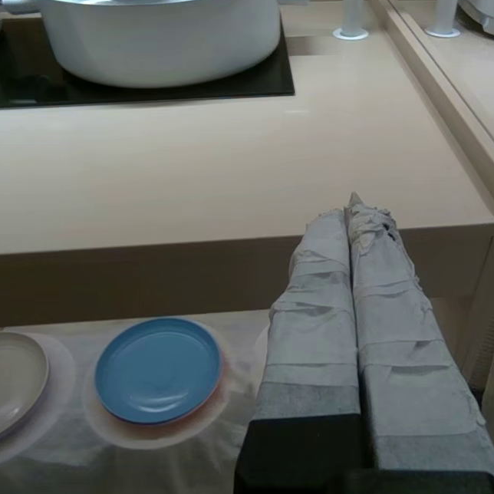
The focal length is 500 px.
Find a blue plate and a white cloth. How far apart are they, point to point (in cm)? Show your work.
Blue plate: at (159, 366), depth ≈ 79.2 cm
White cloth: at (77, 458), depth ≈ 70.0 cm
Gap across the image ≈ 14.2 cm
Depth gap = 79.2 − 70.0 = 9.2 cm
Total distance = √(gap across the image² + depth gap²) = √(14.2² + 9.2²) = 16.9 cm
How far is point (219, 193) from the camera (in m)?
0.46
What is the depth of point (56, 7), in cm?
55.6
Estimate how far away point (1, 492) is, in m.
0.67
